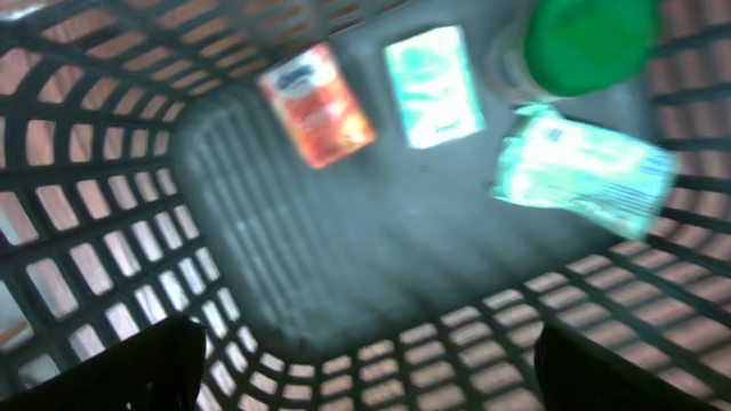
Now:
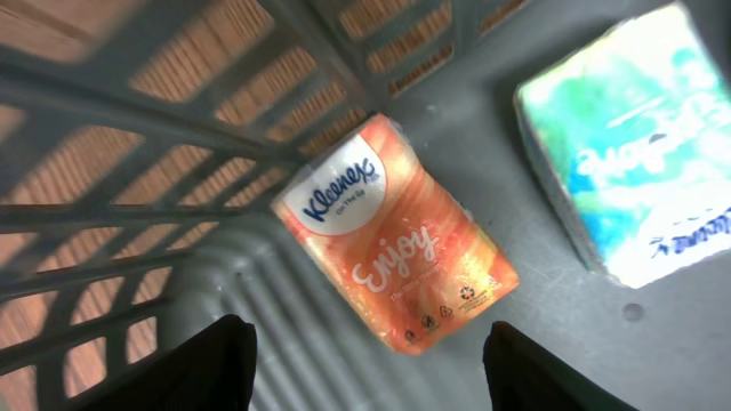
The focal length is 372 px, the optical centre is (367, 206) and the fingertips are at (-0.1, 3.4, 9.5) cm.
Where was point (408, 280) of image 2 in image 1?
[321, 128]
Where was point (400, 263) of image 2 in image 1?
[319, 119]
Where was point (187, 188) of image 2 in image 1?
[216, 53]
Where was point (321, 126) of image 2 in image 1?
[294, 41]
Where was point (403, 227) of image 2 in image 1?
[324, 102]
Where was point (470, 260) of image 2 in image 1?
[352, 124]
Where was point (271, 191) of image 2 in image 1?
[255, 71]
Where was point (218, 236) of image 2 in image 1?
[214, 94]
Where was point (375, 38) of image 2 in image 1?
[331, 6]
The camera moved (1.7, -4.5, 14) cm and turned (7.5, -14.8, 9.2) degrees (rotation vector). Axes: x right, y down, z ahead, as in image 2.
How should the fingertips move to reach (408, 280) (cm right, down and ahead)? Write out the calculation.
In image 1: (321, 128)
Lens distortion: small
Without the rotation = (321, 128) rotated by (-7.5, 14.8, -9.2) degrees = (409, 178)
Shift in y = 178 - 280 = -102 px
Pixels from centre = 178 - 206 = -28 px
Depth = (focal length * move down - pixels from centre * move ahead) / shift = (372 * (-4.5) - (-28) * 14) / (-102) = (-1674 - (-392)) / (-102) = -1282 / (-102) = 12.6 cm
Right of the camera = (x - centre x) * depth / focal length = (408 - 367) * 12.6 / 372 = 1.4 cm
Down from the camera = (y - centre y) * depth / focal length = (280 - 206) * 12.6 / 372 = 2.5 cm
From the fingertips = (right, down, depth) - fingertips = (1.4, 2.5, 12.6) - (-0.1, 3.4, 9.5) = (1.5, -0.9, 3.1) cm
Between the fingers? no
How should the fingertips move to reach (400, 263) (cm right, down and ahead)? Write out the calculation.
In image 1: (319, 119)
Lens distortion: small
Without the rotation = (319, 119) rotated by (-7.5, 14.8, -9.2) degrees = (406, 170)
Shift in y = 170 - 263 = -93 px
Pixels from centre = 170 - 206 = -36 px
Depth = (focal length * move down - pixels from centre * move ahead) / shift = (372 * (-4.5) - (-36) * 14) / (-93) = (-1674 - (-504)) / (-93) = -1170 / (-93) = 12.6 cm
Right of the camera = (x - centre x) * depth / focal length = (400 - 367) * 12.6 / 372 = 1.1 cm
Down from the camera = (y - centre y) * depth / focal length = (263 - 206) * 12.6 / 372 = 1.9 cm
From the fingertips = (right, down, depth) - fingertips = (1.1, 1.9, 12.6) - (-0.1, 3.4, 9.5) = (1.2, -1.5, 3.1) cm
Between the fingers? no
